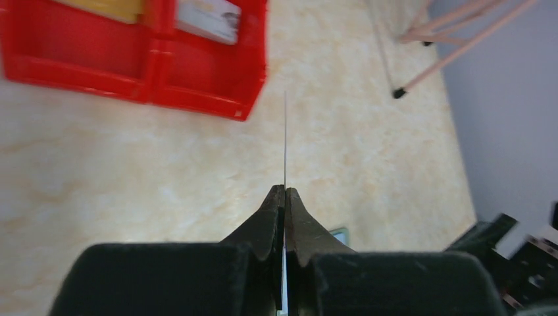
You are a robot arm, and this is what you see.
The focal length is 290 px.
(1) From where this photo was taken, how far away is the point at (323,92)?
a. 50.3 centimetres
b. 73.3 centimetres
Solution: a
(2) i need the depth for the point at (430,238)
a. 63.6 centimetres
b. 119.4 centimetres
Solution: a
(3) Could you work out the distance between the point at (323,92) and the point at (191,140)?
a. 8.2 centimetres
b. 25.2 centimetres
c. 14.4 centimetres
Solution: b
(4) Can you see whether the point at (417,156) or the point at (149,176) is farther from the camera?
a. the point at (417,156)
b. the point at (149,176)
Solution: a
